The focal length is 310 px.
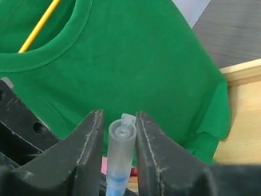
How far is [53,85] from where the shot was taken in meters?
0.405

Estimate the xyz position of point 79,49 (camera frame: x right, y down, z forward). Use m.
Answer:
(-0.068, -0.065, 0.414)

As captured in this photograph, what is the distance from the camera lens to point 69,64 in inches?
16.19

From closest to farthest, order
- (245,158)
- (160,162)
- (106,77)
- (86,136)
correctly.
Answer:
(160,162) → (86,136) → (106,77) → (245,158)

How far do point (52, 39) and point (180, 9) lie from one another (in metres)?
0.592

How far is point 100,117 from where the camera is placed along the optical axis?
0.133 m

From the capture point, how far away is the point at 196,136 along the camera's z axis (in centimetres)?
60.9

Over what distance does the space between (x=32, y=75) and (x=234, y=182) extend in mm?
377

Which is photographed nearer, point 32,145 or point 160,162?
point 160,162

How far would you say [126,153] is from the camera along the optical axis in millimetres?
135

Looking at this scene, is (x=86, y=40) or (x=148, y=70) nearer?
(x=86, y=40)

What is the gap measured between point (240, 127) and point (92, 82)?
12.15 inches

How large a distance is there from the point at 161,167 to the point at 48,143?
0.420 ft

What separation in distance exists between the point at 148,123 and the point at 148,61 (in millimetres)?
365

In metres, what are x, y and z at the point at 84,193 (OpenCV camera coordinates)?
(-0.010, 0.020, 0.069)

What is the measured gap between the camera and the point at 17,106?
198 mm

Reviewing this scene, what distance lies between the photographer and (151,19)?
1.533ft

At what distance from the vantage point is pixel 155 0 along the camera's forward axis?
0.464 metres

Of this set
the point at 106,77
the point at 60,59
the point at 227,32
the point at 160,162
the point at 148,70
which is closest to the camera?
the point at 160,162

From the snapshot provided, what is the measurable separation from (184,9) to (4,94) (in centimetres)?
79.1

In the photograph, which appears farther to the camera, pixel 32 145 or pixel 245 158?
pixel 245 158

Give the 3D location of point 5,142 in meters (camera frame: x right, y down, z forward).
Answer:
(-0.079, 0.028, 0.199)

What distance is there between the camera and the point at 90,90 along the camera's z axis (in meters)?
0.439
